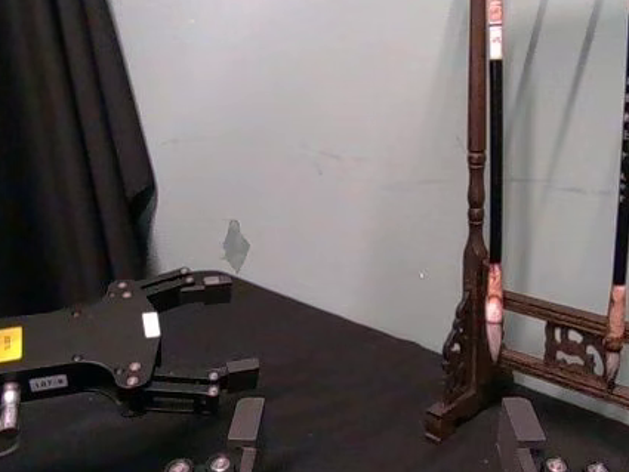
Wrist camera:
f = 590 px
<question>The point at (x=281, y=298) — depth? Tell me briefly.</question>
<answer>Looks like 29.0 in.</answer>
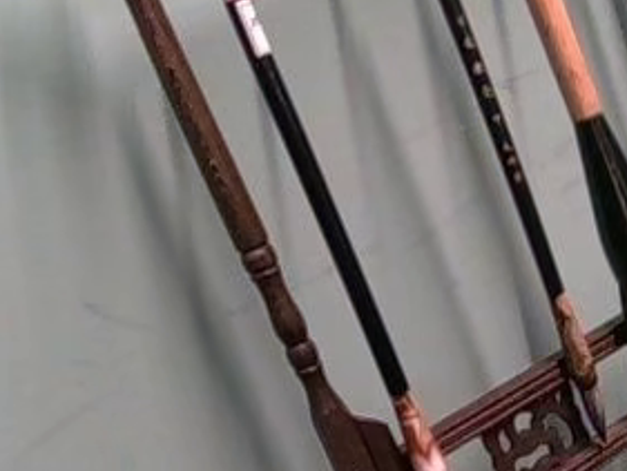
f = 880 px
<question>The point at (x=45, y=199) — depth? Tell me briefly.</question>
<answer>Looks like 14.2 in.</answer>
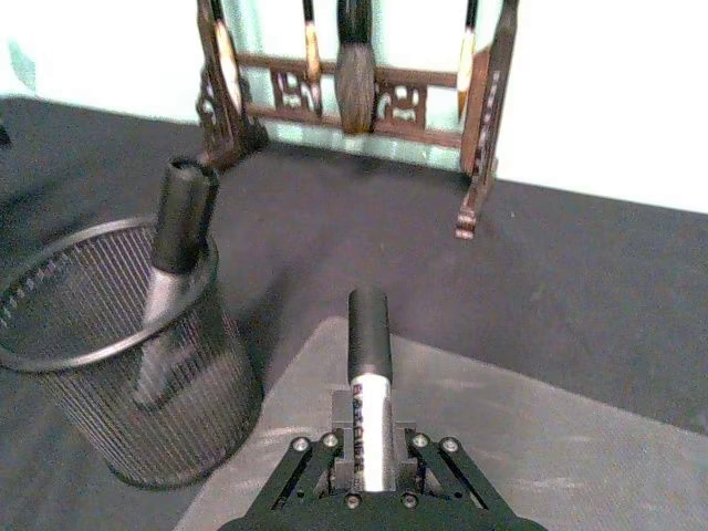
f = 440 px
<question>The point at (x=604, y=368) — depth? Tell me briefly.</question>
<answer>Looks like 9.3 in.</answer>
